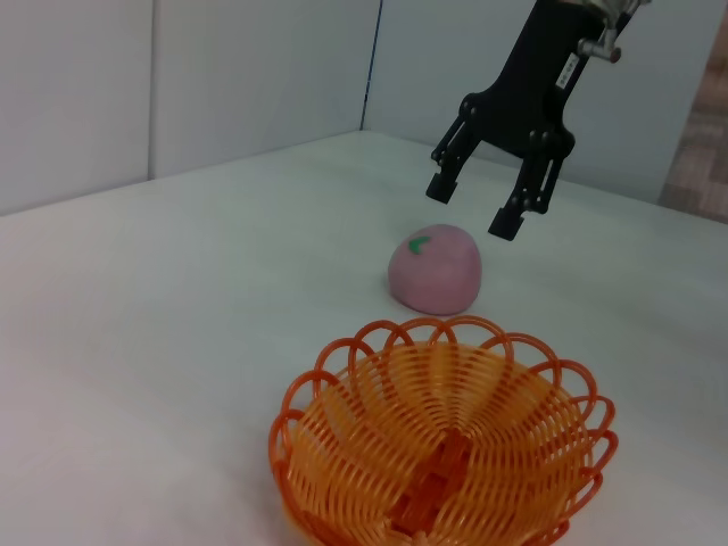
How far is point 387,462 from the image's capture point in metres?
0.295

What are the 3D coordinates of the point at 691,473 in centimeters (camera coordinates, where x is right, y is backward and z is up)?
(16.1, -33.6, -9.5)

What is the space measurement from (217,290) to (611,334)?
0.258m

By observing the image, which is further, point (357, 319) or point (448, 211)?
point (448, 211)

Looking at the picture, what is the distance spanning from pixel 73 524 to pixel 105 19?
385 millimetres

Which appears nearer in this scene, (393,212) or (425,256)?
(425,256)

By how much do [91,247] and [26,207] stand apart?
8.1 cm

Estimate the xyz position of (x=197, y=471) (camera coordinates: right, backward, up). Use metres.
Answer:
(-0.065, -0.286, -0.080)

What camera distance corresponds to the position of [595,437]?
0.936 ft

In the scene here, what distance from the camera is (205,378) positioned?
13.65 inches

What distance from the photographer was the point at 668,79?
0.750 m

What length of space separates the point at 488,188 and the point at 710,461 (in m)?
0.442

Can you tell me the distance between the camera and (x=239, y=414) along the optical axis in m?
0.324

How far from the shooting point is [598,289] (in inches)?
20.90

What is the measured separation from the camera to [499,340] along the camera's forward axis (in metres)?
0.349

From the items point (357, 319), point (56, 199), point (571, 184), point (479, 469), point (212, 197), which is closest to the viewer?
point (479, 469)

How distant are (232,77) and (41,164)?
0.208 metres

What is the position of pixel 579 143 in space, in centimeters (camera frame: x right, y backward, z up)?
(25.7, -80.3, 15.3)

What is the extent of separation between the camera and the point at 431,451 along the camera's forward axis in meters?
0.310

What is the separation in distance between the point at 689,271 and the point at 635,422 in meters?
0.281

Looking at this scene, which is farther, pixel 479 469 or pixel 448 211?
pixel 448 211

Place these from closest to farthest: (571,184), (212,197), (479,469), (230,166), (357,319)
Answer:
(479,469) → (357,319) → (212,197) → (230,166) → (571,184)

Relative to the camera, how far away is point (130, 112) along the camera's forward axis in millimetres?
558
